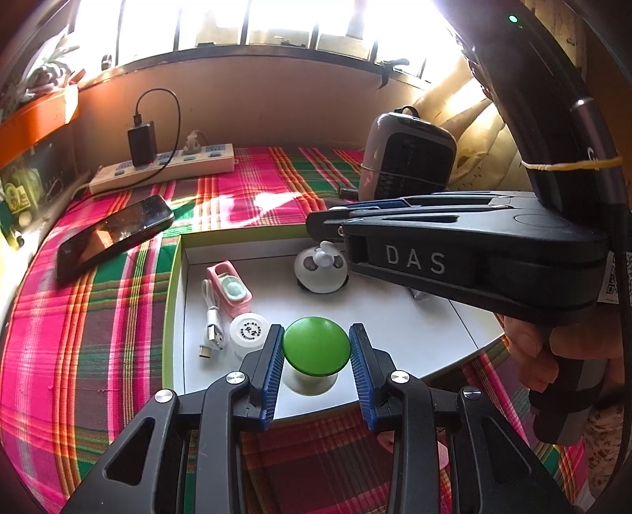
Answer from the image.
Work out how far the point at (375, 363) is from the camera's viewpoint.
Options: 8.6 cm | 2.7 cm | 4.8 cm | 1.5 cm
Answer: 8.6 cm
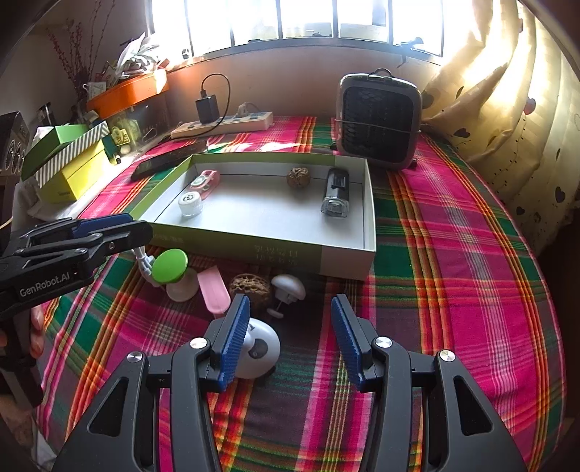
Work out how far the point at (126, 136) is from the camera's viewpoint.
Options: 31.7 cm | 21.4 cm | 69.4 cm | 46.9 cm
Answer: 46.9 cm
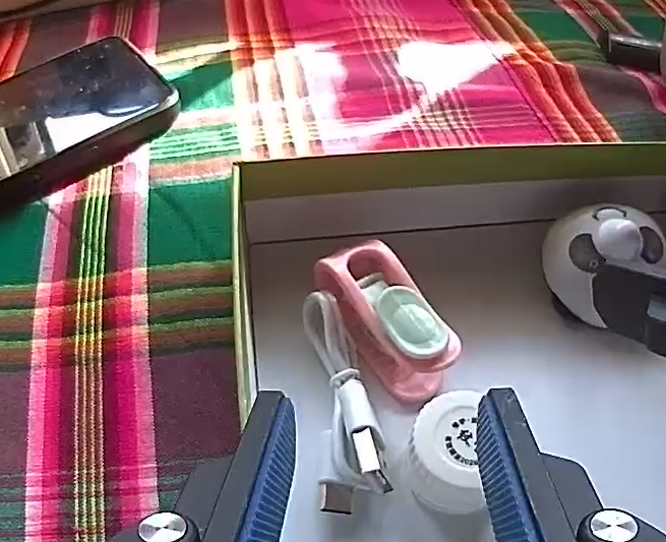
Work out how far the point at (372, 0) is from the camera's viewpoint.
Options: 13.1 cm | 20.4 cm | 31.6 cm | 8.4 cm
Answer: 31.6 cm
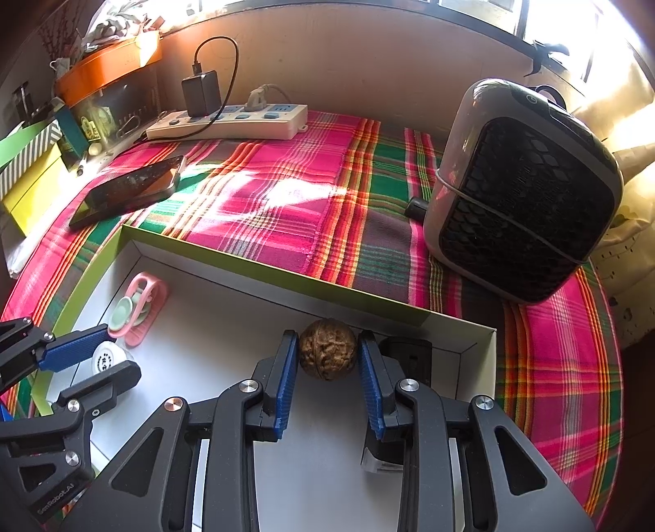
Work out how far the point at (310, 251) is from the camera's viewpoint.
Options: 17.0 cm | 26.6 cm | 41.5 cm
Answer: 17.0 cm
